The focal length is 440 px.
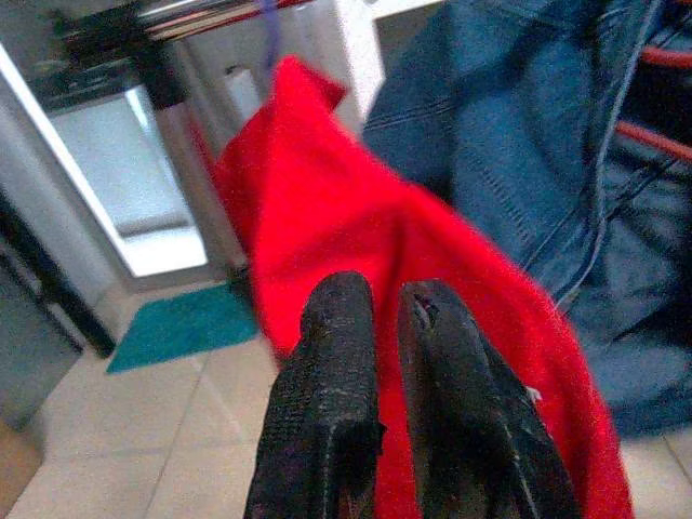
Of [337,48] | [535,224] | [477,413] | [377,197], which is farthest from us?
[337,48]

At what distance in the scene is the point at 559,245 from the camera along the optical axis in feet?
0.942

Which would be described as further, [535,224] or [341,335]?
[535,224]

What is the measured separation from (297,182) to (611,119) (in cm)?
17.8

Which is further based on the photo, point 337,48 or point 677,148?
point 337,48

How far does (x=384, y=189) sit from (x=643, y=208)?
0.529ft

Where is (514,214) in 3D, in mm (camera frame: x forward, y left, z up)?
(315, -117, 31)

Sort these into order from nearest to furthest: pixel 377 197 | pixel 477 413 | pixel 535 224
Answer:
pixel 477 413
pixel 377 197
pixel 535 224

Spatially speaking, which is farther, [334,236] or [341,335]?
[334,236]

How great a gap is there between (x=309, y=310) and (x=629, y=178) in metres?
0.249

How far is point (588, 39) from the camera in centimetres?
25.7

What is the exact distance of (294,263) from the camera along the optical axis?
0.809 ft

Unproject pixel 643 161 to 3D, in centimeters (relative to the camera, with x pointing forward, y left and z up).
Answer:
(24.8, -16.7, 5.5)

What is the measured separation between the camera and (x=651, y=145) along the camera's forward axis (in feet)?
0.803

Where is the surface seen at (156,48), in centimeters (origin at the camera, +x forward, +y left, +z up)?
(24.0, 10.7, 11.5)

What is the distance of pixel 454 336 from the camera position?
71 mm

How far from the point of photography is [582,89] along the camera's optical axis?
261mm

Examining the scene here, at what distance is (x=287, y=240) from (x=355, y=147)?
0.211ft

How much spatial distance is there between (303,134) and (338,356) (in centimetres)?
18.7

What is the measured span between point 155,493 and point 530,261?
1.067 meters

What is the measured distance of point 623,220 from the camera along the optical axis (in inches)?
10.22

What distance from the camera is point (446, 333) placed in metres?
0.072

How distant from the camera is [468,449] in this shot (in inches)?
2.32
